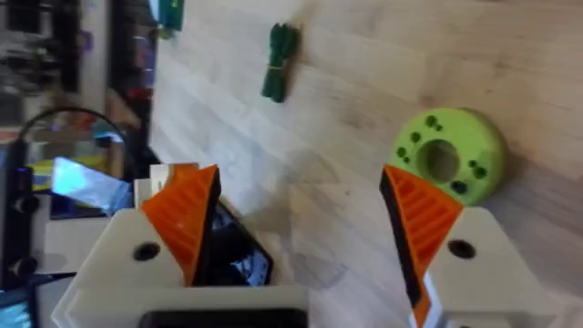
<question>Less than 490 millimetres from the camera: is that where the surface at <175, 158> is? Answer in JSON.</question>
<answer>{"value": false}</answer>
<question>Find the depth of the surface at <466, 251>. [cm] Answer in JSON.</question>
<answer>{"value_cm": 11.9}</answer>
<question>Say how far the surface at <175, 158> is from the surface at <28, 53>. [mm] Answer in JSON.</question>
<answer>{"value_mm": 2706}</answer>
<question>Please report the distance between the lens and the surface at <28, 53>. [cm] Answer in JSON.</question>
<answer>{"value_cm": 263.4}</answer>
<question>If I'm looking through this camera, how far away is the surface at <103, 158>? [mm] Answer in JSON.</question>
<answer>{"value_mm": 2028}</answer>
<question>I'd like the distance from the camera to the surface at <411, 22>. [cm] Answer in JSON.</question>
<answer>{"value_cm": 30.5}</answer>
